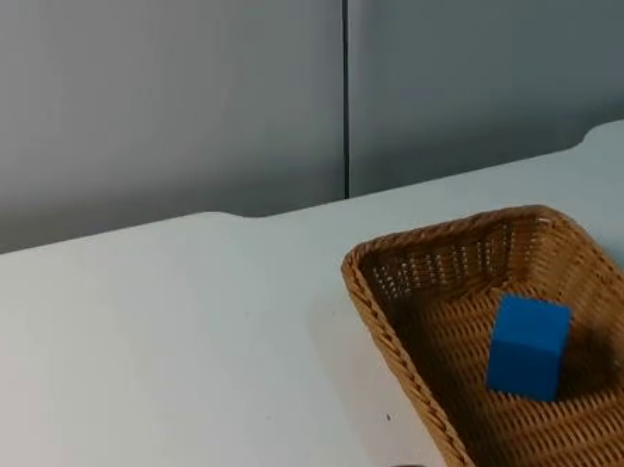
Suppose the blue cube located at column 530, row 330 gets flicked horizontally so it crosses the whole picture before leaving. Does it go left or right? Answer: Left
In which direction, left or right, would the blue cube located at column 530, row 330 travel across the frame if it were brought toward the middle? Answer: Left
